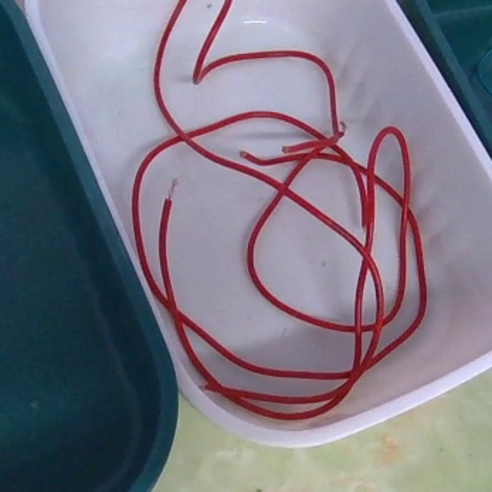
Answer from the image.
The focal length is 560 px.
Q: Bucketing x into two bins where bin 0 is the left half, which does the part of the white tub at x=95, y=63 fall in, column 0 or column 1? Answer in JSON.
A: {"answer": "column 0"}
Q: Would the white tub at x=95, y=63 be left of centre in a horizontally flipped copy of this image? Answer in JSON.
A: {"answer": "no"}
